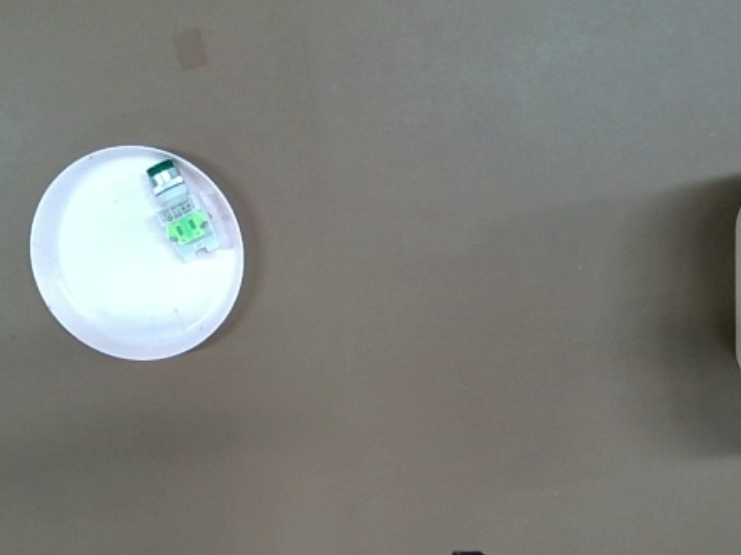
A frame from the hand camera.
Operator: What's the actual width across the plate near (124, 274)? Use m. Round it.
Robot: 0.18 meters.
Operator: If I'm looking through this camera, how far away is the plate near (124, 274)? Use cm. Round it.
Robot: 58 centimeters.
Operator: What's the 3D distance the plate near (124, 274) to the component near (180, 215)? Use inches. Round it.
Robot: 3 inches.
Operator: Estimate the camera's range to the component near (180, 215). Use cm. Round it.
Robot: 53 centimeters.
